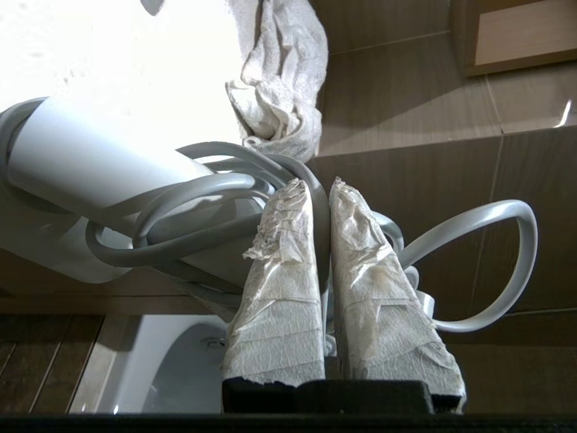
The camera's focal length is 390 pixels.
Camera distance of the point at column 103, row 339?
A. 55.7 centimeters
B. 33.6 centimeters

A

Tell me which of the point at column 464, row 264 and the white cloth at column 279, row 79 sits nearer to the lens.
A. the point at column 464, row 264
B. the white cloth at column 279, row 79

B

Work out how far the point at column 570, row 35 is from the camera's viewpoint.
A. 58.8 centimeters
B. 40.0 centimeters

A

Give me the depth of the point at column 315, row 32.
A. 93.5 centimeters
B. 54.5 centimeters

B

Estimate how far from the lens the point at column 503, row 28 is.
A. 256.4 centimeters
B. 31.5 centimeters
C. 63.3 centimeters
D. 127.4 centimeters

C

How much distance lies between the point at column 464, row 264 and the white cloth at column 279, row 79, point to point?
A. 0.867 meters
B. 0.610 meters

B

